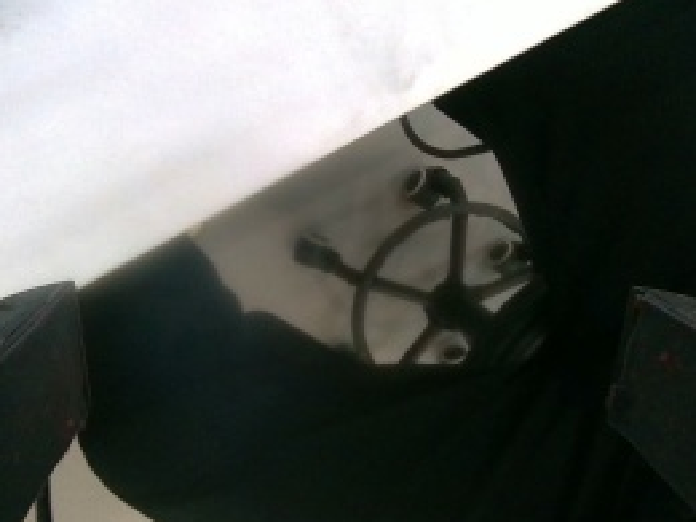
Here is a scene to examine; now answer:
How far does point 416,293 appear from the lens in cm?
87.9

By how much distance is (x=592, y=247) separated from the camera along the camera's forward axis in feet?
1.197

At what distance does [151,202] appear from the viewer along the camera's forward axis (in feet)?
0.606

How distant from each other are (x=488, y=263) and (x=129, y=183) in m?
0.785

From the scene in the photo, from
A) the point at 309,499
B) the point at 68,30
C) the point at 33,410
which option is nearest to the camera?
the point at 33,410

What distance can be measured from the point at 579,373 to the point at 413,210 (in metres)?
0.487

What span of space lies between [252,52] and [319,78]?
0.024 m

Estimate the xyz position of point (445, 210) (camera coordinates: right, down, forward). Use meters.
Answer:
(0.138, -0.073, 0.855)

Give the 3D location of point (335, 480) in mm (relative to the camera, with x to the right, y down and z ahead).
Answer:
(-7, 124, 327)

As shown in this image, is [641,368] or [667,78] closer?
[641,368]

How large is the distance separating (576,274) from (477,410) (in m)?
0.105

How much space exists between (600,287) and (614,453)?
0.318 feet

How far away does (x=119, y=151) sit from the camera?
178mm

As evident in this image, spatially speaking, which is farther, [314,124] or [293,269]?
[293,269]

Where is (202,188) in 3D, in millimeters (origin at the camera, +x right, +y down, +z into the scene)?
(-48, -24, 189)

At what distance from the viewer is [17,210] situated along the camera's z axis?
172mm

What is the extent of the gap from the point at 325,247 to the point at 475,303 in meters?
0.266

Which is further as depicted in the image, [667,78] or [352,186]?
[352,186]

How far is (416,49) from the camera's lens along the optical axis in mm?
203

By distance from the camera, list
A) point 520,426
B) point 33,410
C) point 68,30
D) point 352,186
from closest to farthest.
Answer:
1. point 33,410
2. point 68,30
3. point 520,426
4. point 352,186

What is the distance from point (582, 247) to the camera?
0.369 meters

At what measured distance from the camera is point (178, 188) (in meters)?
0.187

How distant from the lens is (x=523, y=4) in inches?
8.36
